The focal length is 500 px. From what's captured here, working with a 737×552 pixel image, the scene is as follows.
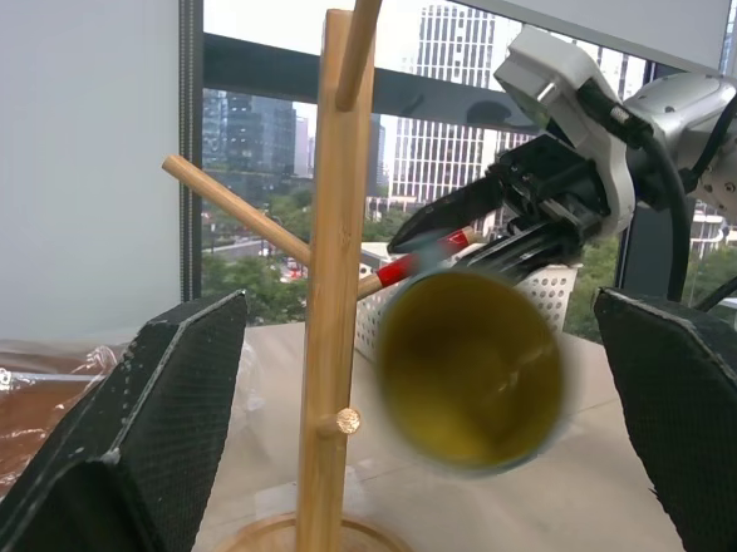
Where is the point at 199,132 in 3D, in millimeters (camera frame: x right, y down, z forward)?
(-242, -206, 710)

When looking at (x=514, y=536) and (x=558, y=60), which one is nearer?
(x=558, y=60)

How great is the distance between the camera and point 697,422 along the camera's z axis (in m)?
0.07

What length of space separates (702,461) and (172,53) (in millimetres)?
753

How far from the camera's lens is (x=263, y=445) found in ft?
1.29

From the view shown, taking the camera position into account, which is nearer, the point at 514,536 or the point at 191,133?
the point at 514,536

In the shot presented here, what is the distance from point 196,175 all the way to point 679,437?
190 mm

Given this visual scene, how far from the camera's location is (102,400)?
0.203ft

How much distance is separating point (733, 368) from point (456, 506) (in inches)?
12.21

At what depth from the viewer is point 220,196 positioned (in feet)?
0.67

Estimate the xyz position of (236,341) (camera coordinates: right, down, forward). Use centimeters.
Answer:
(-2.5, 1.3, 9.5)

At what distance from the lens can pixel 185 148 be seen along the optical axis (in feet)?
2.29

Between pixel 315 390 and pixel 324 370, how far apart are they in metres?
0.01

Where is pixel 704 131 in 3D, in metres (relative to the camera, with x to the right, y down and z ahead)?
(0.175, -0.076, 0.251)

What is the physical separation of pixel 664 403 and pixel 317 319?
0.479 ft

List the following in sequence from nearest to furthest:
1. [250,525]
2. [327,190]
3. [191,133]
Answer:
[327,190]
[250,525]
[191,133]

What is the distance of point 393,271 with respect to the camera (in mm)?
208

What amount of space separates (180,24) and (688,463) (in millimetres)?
757

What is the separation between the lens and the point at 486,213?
0.26 meters

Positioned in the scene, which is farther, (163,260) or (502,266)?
(163,260)

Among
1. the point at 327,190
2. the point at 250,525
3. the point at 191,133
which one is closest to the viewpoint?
the point at 327,190

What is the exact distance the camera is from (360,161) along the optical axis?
0.626 feet

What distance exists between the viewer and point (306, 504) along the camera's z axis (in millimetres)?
247
